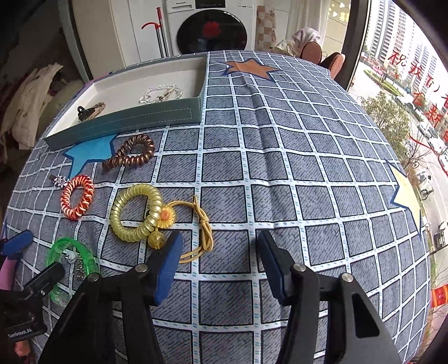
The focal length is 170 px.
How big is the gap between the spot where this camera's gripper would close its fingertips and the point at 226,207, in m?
0.025

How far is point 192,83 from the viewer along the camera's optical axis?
0.257m

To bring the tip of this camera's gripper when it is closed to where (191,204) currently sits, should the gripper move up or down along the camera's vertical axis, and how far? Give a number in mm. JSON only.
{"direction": "up", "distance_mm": 26}

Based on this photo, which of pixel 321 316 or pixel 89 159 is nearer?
pixel 321 316

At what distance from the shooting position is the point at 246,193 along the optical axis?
0.476 ft

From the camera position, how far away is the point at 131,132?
196 mm

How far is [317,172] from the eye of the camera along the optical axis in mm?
156

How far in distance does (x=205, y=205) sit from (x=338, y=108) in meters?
0.287

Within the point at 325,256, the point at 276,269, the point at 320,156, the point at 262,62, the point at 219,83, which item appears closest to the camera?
the point at 276,269

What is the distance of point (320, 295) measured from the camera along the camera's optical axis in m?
0.060

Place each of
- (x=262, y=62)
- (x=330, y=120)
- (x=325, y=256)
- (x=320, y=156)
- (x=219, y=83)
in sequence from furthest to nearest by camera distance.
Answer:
(x=262, y=62) → (x=219, y=83) → (x=330, y=120) → (x=320, y=156) → (x=325, y=256)

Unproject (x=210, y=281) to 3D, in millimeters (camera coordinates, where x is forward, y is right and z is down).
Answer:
(110, -6, 64)

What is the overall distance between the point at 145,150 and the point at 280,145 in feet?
0.488

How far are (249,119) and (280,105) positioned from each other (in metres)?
0.064

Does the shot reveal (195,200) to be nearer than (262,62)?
Yes

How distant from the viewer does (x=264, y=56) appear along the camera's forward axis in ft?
1.167

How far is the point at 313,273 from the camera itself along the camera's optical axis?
0.222 feet

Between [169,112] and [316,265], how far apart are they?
212mm

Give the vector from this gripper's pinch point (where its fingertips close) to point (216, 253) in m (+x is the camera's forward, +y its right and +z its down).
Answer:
(-0.008, -0.003, 0.009)

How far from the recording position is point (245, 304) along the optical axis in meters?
0.100

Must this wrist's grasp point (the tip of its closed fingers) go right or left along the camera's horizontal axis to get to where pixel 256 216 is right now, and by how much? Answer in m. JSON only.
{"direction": "right", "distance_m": 0.029}

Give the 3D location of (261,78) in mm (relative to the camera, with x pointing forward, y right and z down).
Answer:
(272, 81, -217)

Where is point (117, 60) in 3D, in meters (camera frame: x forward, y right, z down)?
(0.689, -0.627, -0.803)

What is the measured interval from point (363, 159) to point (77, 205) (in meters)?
0.345

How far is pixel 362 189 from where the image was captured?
14.4 centimetres

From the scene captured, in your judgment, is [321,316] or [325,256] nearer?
[321,316]

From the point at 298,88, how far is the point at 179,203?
0.960 feet
